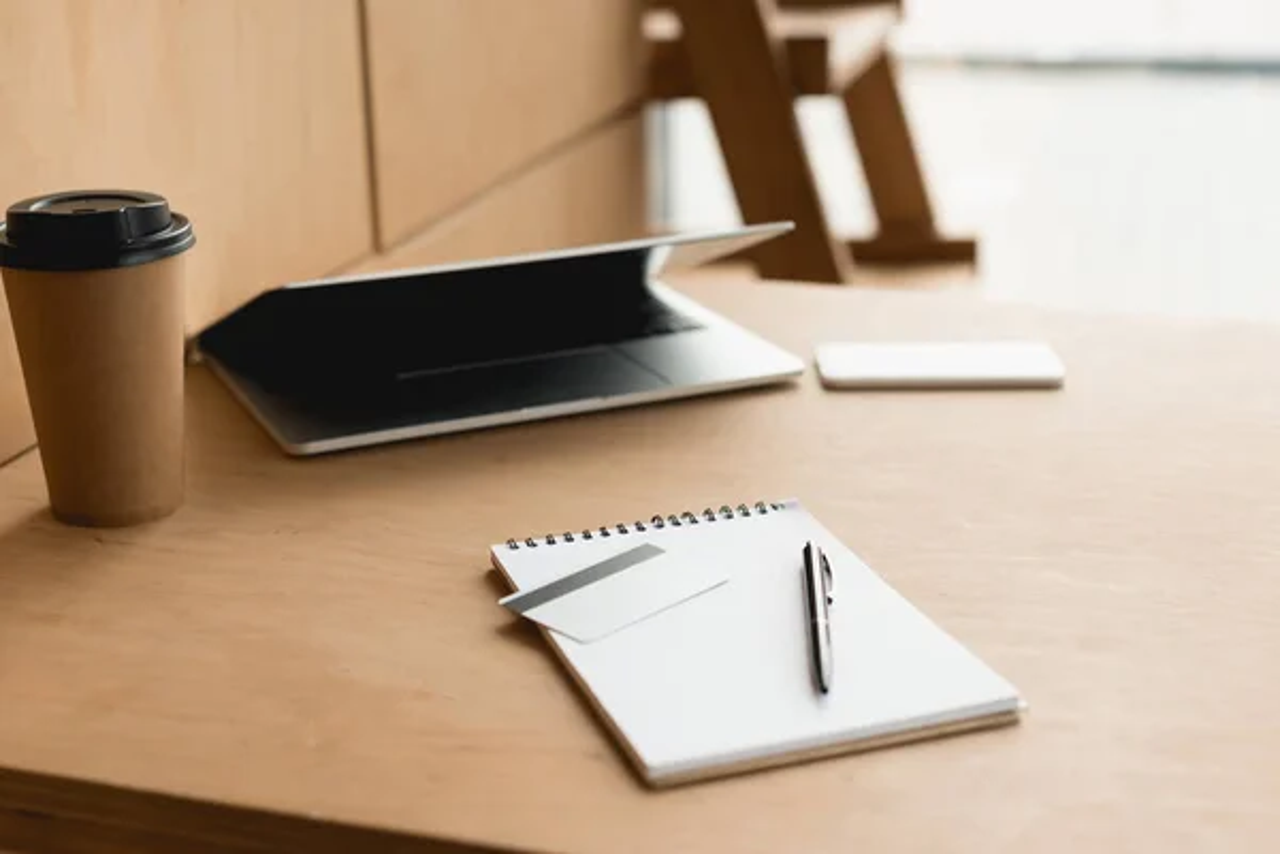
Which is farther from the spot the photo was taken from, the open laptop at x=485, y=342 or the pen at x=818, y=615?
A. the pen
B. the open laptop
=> B. the open laptop
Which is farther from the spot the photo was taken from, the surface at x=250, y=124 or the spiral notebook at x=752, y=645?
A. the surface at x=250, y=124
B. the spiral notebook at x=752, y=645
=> A. the surface at x=250, y=124
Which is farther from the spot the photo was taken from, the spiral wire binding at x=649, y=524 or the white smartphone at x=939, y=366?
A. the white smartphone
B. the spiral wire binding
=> A. the white smartphone
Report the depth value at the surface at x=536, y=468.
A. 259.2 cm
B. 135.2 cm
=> B. 135.2 cm
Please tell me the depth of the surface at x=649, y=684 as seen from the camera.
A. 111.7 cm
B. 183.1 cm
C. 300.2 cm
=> A. 111.7 cm
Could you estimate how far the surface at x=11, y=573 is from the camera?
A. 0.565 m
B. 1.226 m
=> B. 1.226 m
